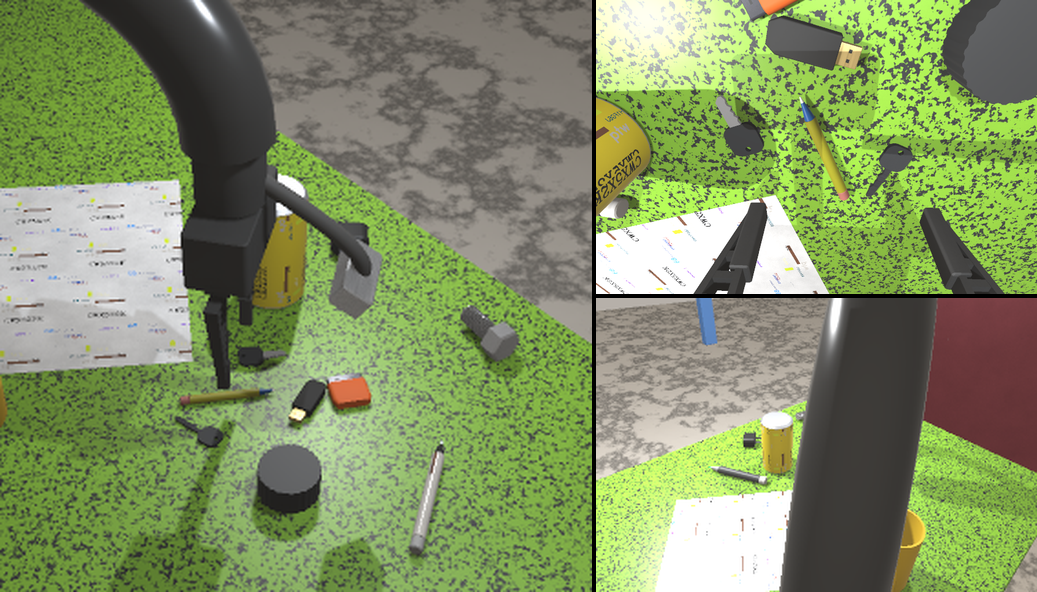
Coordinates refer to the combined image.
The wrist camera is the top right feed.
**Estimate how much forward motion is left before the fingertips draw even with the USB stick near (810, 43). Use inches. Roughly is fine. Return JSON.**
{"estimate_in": 2}

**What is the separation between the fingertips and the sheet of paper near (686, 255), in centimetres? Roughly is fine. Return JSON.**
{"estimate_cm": 21}

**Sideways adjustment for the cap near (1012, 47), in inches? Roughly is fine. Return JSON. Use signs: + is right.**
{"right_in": 3}

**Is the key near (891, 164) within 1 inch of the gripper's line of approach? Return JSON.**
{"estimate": false}

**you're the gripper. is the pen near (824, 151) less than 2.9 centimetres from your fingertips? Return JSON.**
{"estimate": false}

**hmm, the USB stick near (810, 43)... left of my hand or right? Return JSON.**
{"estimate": "left"}

